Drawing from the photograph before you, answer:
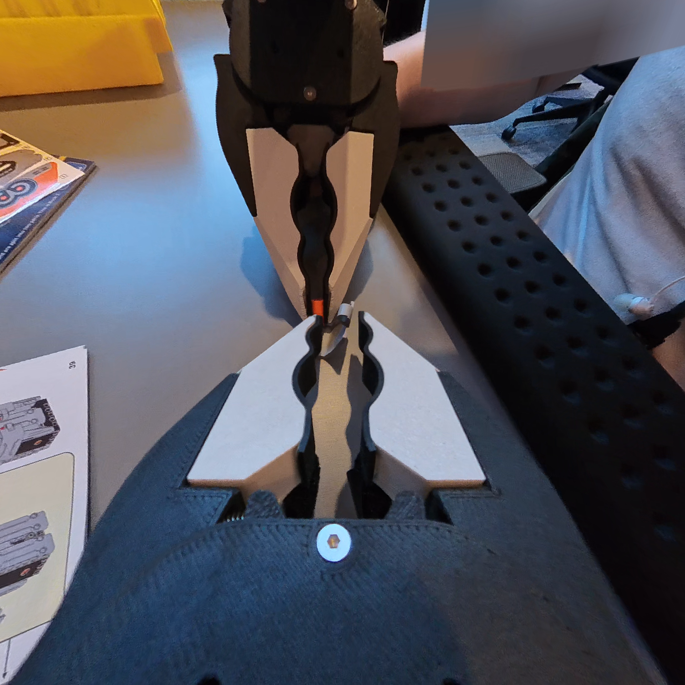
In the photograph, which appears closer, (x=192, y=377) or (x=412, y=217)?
(x=192, y=377)

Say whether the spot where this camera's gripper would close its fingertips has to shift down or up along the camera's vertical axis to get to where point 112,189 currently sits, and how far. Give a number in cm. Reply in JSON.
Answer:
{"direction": "up", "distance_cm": 10.6}

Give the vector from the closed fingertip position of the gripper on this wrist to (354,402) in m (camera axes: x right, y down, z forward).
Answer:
(0.008, 0.049, 0.012)

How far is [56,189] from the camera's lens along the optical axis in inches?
8.49

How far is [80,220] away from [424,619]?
0.957ft

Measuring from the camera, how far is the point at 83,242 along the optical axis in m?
0.199

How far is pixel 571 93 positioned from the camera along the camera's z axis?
1.804m

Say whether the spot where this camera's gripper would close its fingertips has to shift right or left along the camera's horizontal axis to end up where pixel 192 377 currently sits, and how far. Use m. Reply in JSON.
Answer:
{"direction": "left", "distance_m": 0.085}

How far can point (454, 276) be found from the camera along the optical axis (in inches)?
7.54

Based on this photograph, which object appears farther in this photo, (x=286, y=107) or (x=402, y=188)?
(x=402, y=188)

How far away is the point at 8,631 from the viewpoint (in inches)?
4.27

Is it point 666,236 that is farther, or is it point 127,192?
point 127,192

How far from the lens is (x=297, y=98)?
138mm

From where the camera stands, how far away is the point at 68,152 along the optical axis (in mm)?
240

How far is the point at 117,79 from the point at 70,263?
22.6cm

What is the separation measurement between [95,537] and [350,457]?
0.112 m

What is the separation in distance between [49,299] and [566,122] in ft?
8.180

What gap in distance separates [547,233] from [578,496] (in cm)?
23.5

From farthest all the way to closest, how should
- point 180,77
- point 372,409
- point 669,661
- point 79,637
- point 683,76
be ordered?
point 180,77 → point 683,76 → point 669,661 → point 372,409 → point 79,637

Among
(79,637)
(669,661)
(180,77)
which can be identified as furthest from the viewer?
(180,77)

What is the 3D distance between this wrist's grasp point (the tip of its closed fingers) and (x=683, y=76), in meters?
0.259

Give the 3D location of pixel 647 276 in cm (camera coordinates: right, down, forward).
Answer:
(20.6, -4.5, 19.4)

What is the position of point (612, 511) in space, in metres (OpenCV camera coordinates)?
(0.126, 0.079, 0.134)

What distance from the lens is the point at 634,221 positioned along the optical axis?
19.9cm

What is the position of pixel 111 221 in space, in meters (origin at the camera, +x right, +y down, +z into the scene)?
(-0.169, -0.089, 0.211)

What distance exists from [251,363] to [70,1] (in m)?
0.362

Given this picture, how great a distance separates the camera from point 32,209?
0.673 ft
